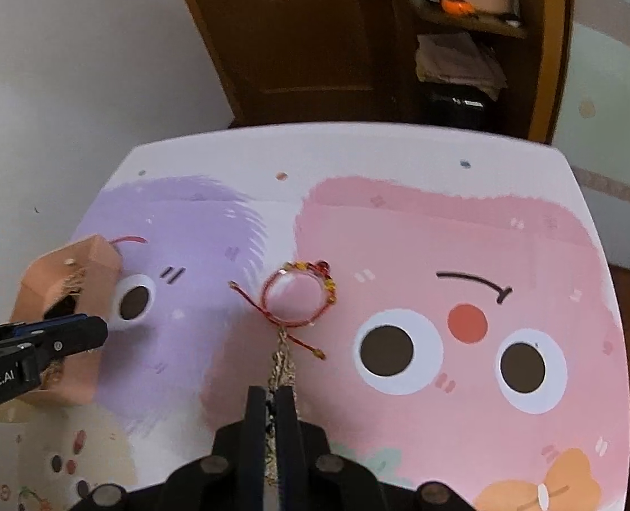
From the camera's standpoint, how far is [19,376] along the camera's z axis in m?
0.089

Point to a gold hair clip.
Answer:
[282,363]

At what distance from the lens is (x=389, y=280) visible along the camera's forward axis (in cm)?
28.5

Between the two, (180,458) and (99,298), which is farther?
(99,298)

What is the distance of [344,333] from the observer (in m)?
0.262

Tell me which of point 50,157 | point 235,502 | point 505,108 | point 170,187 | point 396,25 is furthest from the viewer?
point 396,25

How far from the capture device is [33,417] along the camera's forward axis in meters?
0.241

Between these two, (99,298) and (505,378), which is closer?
(505,378)

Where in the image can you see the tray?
(86, 262)

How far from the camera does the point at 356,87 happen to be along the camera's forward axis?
1456 mm

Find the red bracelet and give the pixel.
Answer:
(300,295)

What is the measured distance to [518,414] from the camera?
200 millimetres

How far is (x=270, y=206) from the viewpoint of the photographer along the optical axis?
14.24 inches

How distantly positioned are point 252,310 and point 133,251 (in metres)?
0.181

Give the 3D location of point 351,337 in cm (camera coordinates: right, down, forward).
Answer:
(2.8, 6.2, 25.9)

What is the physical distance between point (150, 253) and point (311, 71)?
1.387 meters

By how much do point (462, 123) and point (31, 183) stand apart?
1.295 m

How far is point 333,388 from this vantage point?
0.771ft

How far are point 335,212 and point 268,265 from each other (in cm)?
8.7

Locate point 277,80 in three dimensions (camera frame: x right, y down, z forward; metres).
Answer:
(-0.150, -0.852, 1.509)
